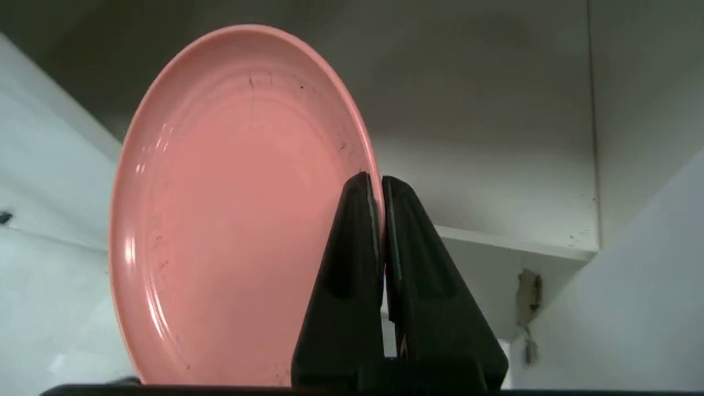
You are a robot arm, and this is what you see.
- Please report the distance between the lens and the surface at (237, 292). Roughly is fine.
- 19 cm
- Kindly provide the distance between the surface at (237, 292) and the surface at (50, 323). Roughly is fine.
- 83 cm
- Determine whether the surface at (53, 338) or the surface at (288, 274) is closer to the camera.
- the surface at (288, 274)
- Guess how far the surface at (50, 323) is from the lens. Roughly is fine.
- 75 cm
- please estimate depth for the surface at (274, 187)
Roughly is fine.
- 18 cm
